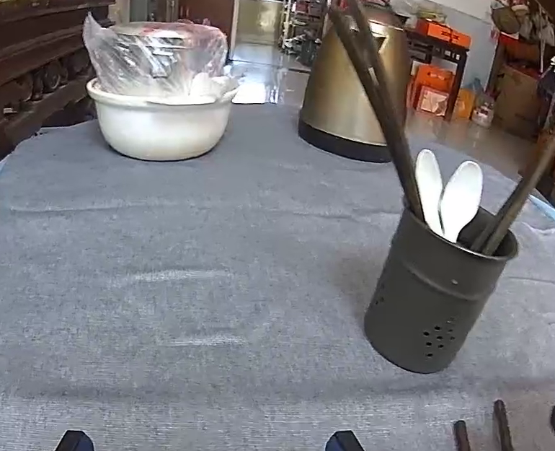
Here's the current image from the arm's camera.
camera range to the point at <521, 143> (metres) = 4.074
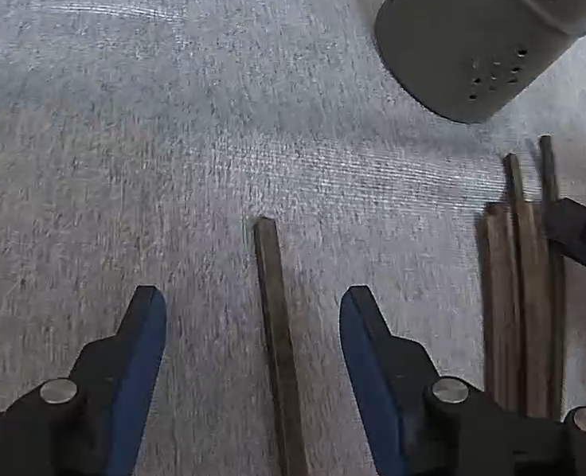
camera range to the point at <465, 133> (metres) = 0.212
